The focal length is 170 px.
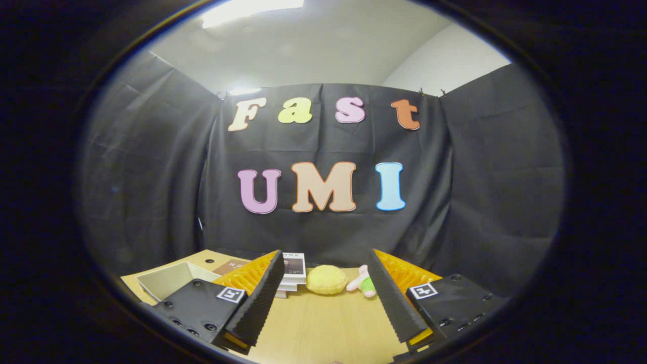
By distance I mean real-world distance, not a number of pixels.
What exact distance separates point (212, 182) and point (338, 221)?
0.94 meters

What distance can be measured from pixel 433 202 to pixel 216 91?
205.9cm

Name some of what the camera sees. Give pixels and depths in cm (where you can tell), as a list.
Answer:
- round yellow plush (326, 279): 53.5 cm
- wooden table (323, 323)
- white open container (170, 280)
- brown card (230, 265): 61.6 cm

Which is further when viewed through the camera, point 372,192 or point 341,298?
point 372,192

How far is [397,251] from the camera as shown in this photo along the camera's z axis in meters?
0.89

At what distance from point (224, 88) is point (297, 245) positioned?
6.469 feet

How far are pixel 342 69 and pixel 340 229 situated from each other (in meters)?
2.45

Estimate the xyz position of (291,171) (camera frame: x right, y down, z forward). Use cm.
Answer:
(-22.0, -11.7, 99.2)

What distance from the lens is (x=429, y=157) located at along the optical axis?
921 millimetres

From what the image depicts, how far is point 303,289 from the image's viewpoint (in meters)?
0.56

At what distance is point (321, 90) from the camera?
3.414ft

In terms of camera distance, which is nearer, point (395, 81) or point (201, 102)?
point (201, 102)

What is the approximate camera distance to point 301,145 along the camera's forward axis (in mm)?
1005

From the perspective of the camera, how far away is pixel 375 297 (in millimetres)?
493

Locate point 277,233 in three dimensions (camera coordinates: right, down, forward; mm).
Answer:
(-308, 324, 963)

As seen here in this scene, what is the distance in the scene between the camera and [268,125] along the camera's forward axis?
103.3 cm

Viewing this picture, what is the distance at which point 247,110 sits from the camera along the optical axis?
1062mm

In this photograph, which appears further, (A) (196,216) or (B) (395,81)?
(B) (395,81)
